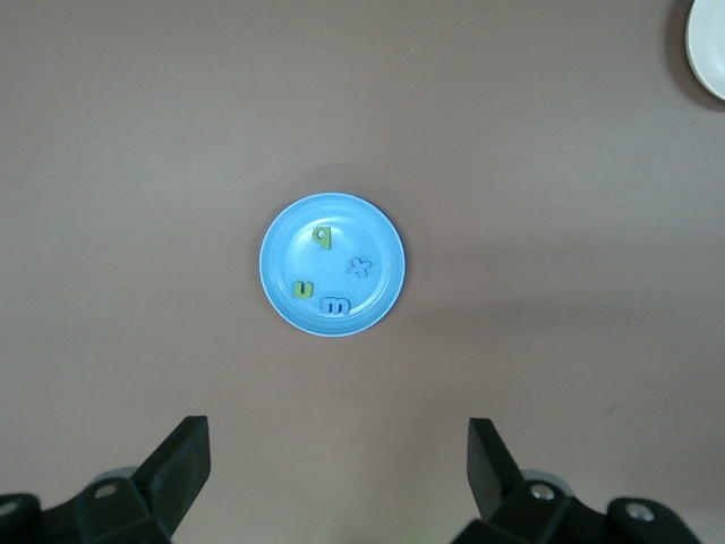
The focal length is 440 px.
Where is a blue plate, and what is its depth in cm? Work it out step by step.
Pixel: (331, 255)
Opposite edges: (259, 264), (403, 264)
Apparent size = 403 − 259 = 144 px
Physical size ≈ 19.8 cm
Depth = focal length × physical size ÷ apparent size = 440 × 19.8 ÷ 144 = 60.5 cm
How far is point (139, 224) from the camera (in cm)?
61.9
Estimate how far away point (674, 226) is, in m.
0.621
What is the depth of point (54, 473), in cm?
67.9
